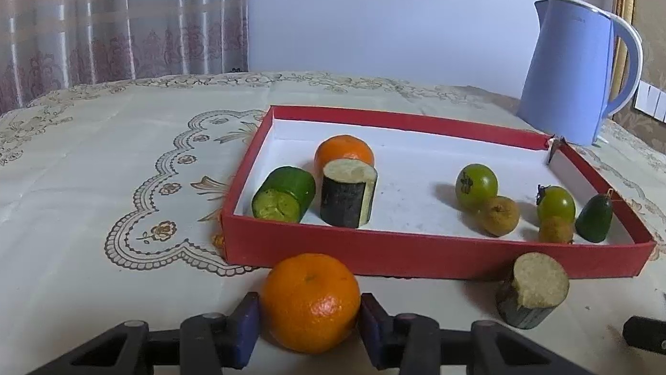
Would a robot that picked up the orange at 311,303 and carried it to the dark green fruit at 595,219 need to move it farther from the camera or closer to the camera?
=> farther
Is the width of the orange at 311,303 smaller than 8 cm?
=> yes
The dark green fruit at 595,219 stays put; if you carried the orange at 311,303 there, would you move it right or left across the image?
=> right
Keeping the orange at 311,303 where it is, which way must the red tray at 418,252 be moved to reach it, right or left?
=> left
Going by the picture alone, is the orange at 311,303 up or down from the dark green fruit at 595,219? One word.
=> down
